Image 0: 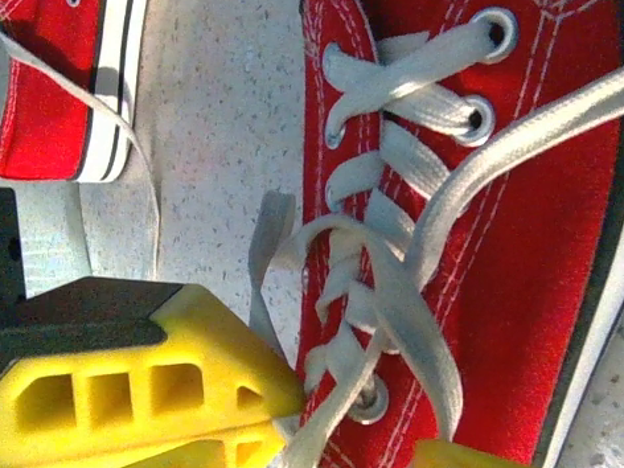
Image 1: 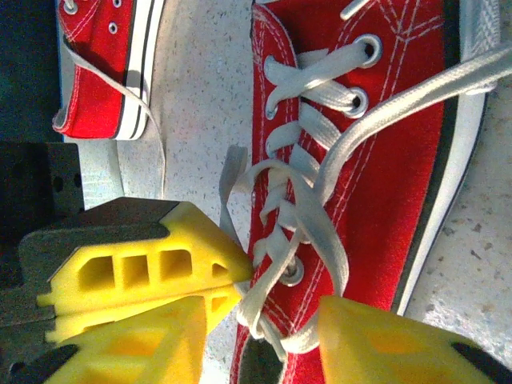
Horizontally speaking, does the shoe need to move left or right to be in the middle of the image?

right

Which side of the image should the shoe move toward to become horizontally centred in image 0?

right

